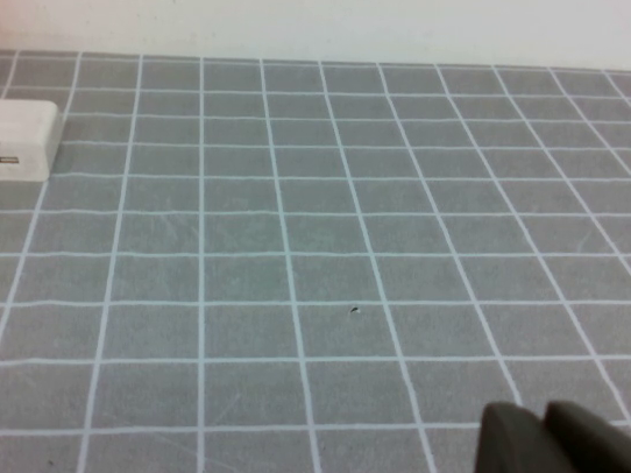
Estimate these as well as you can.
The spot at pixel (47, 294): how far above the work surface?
approx. 0.0 cm
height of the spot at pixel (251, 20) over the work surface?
approx. 2.8 cm
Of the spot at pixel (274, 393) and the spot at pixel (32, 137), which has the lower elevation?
the spot at pixel (274, 393)
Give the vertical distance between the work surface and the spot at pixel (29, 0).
approx. 3.6 cm
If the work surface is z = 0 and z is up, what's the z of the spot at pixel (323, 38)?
approx. 1.7 cm
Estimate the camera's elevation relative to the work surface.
approx. 25.5 cm
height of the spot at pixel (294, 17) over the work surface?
approx. 3.2 cm
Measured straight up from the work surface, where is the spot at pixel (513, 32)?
approx. 2.7 cm
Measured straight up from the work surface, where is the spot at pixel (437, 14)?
approx. 3.9 cm
